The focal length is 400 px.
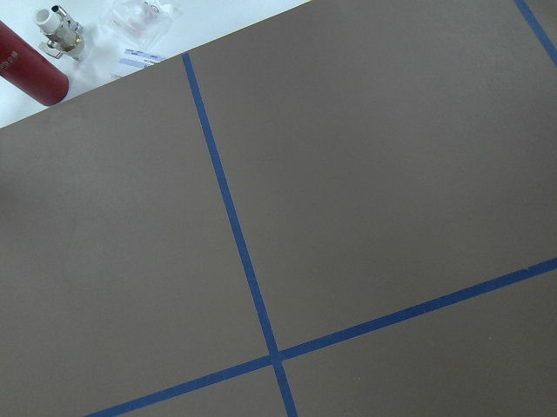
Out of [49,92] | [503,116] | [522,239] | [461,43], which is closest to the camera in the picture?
[522,239]

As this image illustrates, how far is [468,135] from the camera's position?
44.5cm

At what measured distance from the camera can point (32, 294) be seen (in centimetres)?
48.9

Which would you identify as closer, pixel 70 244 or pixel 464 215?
pixel 464 215

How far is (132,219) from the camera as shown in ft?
1.610

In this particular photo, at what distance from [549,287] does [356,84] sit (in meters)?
0.298

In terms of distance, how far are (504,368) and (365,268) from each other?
0.160 m

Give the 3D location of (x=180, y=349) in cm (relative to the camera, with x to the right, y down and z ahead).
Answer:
(-10.7, 15.3, 44.3)

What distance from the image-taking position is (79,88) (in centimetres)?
65.2

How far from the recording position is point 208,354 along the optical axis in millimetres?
437

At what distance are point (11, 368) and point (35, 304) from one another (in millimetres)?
77

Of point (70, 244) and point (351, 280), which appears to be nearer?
point (351, 280)

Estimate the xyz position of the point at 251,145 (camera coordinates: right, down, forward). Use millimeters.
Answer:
(-32, -78, 487)

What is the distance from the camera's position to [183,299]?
456mm

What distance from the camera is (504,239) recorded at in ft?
1.354

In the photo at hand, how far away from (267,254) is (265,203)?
0.193 feet

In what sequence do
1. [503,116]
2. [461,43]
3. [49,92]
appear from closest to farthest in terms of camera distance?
[503,116], [461,43], [49,92]

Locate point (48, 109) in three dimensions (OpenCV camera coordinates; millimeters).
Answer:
(-316, -138, 553)

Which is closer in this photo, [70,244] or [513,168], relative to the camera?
[513,168]

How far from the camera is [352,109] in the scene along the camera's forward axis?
47.6 cm

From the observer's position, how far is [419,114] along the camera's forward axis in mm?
460

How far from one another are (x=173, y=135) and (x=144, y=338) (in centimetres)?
24.5

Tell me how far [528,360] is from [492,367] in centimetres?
3.5
